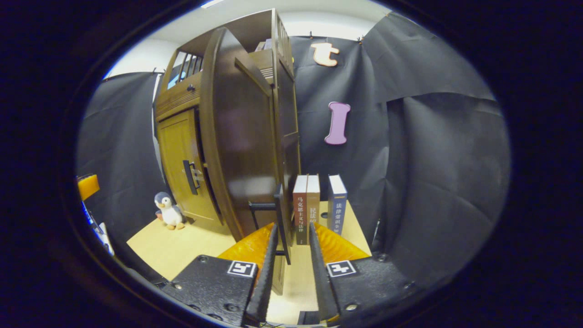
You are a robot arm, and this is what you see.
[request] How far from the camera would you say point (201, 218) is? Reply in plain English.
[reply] Looking through the camera, point (201, 218) is about 21.0 inches away.
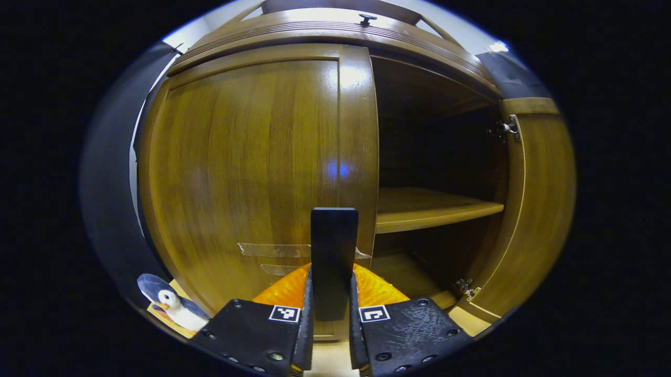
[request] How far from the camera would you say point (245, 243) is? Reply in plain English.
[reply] Looking through the camera, point (245, 243) is about 5.2 inches away.
